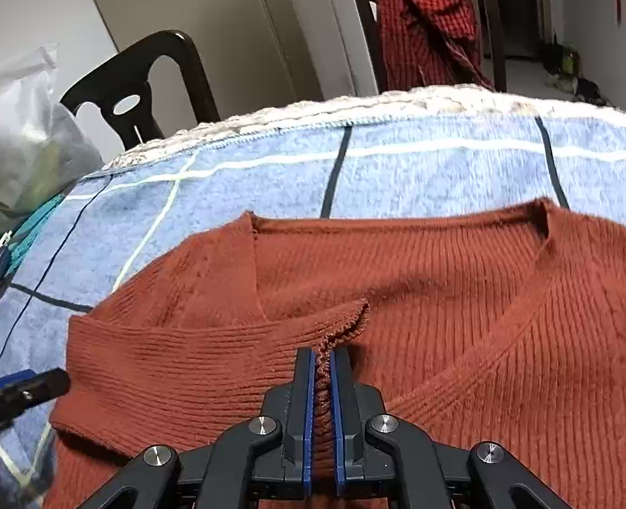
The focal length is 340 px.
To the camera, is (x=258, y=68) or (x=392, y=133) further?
(x=258, y=68)

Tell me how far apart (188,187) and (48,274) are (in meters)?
0.19

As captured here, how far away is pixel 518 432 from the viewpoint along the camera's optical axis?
0.10m

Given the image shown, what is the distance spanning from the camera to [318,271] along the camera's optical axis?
17.8 cm

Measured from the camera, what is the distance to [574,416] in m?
0.09

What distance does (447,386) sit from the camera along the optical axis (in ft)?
0.38

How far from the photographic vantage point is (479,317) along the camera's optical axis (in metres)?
0.14

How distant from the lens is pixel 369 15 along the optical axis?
0.72 metres

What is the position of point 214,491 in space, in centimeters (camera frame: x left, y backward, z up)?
(2.0, -5.5, -4.8)

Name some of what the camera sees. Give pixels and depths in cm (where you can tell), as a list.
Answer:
- white plastic bag [19,135]
- rust-red knitted sweater [569,344]: 10.6 cm
- blue checked cloth [431,179]: 20.1 cm
- ribbed cuff [343,325]: 13.8 cm

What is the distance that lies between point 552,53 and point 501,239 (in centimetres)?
305.2

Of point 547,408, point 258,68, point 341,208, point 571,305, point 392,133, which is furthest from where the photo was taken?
point 258,68

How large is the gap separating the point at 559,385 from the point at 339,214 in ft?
0.50

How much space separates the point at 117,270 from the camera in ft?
0.81

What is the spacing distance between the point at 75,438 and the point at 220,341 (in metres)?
0.11

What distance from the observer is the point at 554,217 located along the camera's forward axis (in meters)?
0.14

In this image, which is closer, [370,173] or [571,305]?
[571,305]

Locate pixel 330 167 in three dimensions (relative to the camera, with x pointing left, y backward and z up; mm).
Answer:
(-12, -235, 62)
